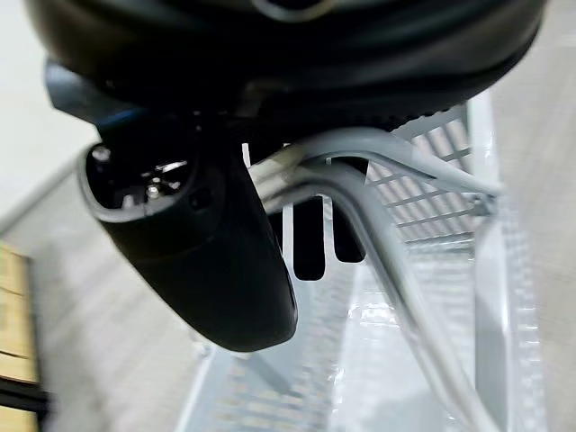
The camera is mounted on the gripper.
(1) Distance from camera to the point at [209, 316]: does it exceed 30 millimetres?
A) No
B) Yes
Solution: B
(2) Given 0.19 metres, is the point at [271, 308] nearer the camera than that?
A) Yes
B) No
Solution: A
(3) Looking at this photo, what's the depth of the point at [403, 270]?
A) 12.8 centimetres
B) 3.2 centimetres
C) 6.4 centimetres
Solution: A
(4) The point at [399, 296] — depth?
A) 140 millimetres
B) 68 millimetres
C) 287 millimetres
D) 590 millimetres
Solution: A
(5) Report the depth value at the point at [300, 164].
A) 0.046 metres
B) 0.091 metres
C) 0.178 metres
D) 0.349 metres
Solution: B
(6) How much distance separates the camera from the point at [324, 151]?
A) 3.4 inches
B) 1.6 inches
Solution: A
